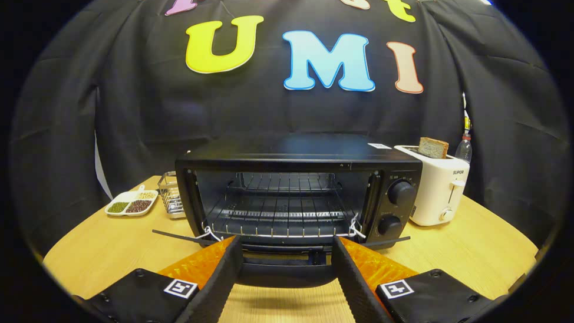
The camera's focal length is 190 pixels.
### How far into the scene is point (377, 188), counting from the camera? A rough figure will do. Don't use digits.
twenty-one centimetres

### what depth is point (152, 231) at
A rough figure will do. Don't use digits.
twenty-seven centimetres

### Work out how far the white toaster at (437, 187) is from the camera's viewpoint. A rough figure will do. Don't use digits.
twenty-seven centimetres

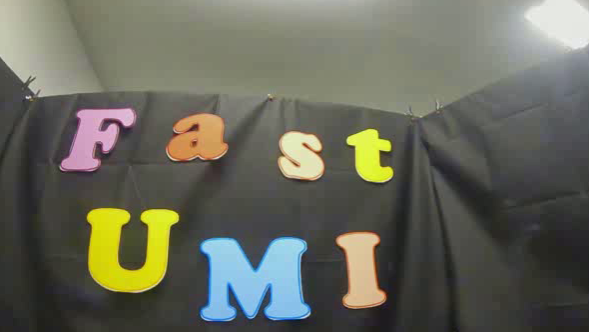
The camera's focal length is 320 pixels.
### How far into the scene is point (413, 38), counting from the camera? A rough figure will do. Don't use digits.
one hundred eighty centimetres

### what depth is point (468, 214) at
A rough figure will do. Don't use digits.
one hundred two centimetres

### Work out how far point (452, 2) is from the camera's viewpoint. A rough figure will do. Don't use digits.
one hundred fifty-six centimetres

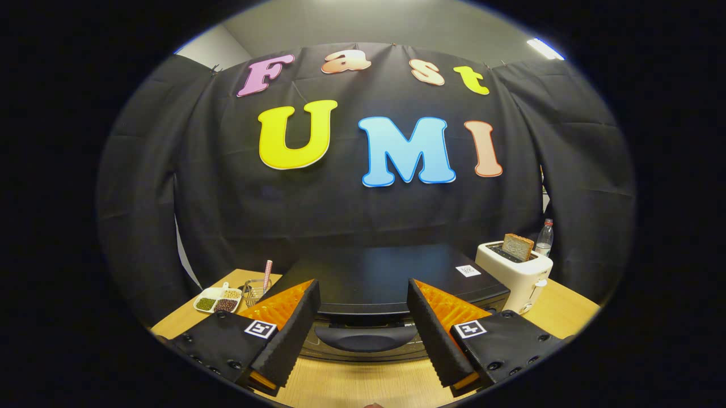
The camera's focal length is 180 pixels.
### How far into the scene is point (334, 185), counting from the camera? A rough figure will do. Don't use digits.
fifty-nine centimetres

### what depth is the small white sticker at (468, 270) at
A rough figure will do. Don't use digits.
twenty-four centimetres

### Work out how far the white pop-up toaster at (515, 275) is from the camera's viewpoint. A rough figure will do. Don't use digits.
twenty-four centimetres

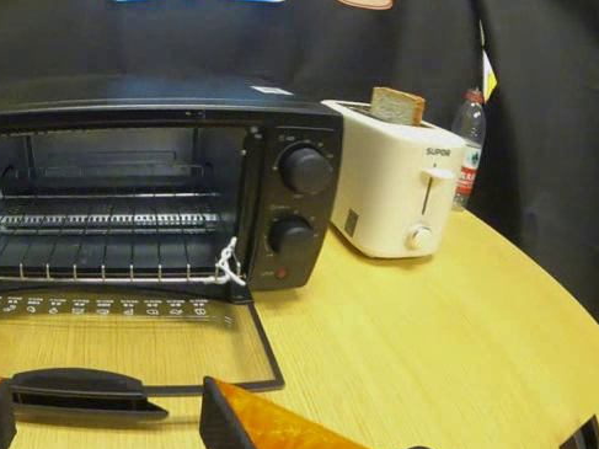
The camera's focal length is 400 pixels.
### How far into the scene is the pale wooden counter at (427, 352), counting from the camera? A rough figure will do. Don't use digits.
thirty-three centimetres

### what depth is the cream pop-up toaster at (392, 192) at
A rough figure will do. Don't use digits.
forty-three centimetres

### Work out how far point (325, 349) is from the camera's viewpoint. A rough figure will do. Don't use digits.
thirty-one centimetres

